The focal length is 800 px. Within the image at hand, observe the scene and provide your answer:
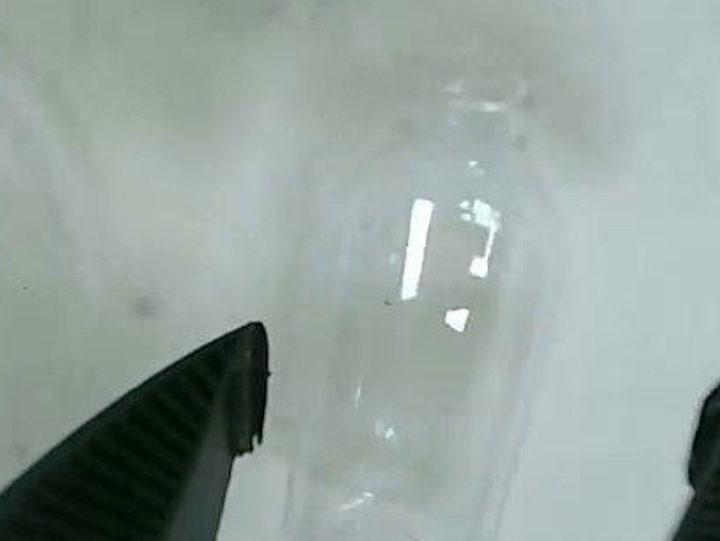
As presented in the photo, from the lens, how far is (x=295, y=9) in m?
0.138

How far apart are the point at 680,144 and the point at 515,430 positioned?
0.225ft

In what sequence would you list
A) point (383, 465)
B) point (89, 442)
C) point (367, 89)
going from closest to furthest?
point (89, 442) < point (367, 89) < point (383, 465)

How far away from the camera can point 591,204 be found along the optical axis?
0.152 metres

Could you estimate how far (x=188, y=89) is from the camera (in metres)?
0.146

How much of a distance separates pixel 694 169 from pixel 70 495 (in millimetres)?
117

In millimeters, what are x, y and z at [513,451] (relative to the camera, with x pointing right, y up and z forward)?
(33, -39, 179)

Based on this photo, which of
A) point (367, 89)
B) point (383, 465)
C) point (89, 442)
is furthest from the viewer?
point (383, 465)

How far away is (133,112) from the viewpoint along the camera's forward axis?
14.9cm

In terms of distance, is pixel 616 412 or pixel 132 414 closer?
pixel 132 414

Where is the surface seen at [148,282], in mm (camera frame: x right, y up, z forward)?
(-44, -3, 166)

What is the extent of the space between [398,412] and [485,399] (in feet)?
0.061

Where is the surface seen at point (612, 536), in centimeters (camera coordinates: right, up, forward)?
(5.6, -5.9, 18.7)

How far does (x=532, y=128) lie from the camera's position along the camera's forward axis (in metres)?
0.146

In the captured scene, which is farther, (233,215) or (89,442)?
(233,215)

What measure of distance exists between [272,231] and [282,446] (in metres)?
0.053

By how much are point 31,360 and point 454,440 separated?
0.314 ft

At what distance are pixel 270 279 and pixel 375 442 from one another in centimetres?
4.6

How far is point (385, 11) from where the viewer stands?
13.7 cm

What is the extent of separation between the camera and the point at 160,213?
15.8 cm

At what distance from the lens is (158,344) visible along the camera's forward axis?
0.173 m

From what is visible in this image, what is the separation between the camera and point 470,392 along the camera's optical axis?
173 millimetres
